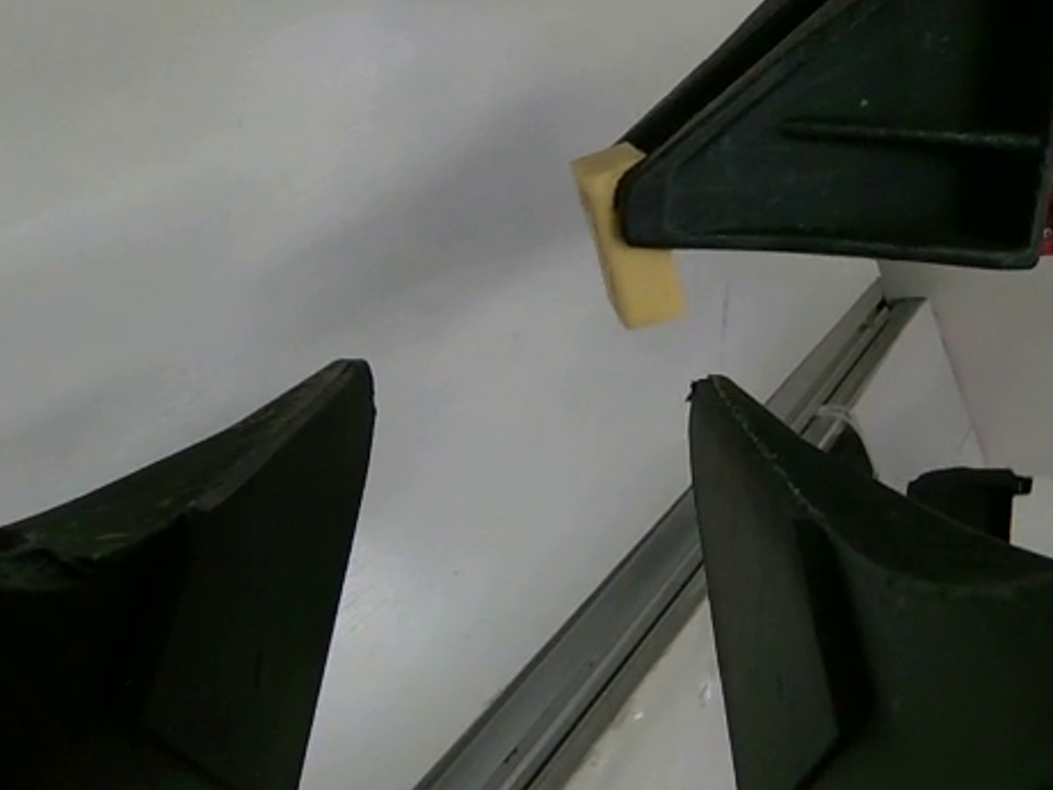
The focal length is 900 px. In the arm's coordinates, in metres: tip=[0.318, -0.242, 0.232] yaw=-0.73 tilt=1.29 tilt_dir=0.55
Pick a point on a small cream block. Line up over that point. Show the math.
Small cream block: at (645, 288)
Spot straight below the gripper: (81, 460)
Gap right in the image ≈ 0.032 m
Gap up in the image ≈ 0.023 m
Image right, in the arm's axes = (cos(yaw), sin(yaw)) = (cos(-0.73), sin(-0.73)) = (0.745, -0.667)
Image up, in the arm's axes = (-sin(yaw), cos(yaw)) = (0.667, 0.745)
Move = gap right * image right + gap up * image up = 0.032 * (0.745, -0.667) + 0.023 * (0.667, 0.745) = (0.039, -0.004) m
Goal = tip + move = (0.318, -0.242) + (0.039, -0.004) = (0.357, -0.246) m
Distance to move = sqrt(0.039^2 + (-0.004)^2) = 0.039 m
Lined up before moving (within 0.02 m)? 0.039 >= 0.02, so no
